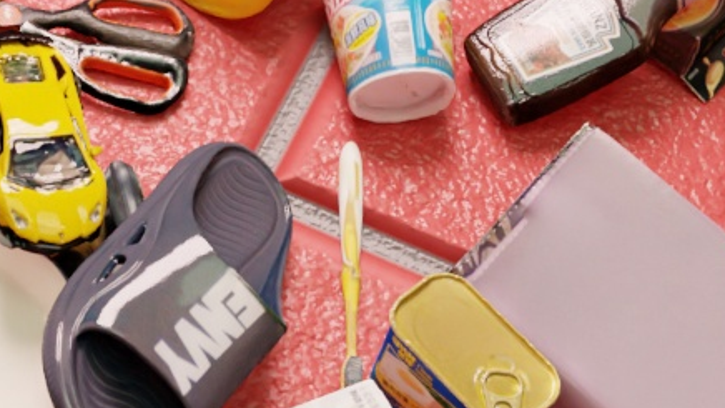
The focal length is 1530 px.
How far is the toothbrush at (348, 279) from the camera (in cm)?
95.9
